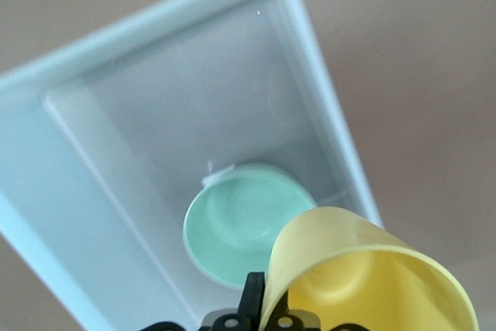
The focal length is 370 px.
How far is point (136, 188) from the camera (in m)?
0.35
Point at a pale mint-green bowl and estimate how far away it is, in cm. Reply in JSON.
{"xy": [235, 217], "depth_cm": 36.6}
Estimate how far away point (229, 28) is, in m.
0.30
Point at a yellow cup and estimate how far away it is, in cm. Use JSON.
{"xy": [345, 270], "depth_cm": 20.6}
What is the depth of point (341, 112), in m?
0.33
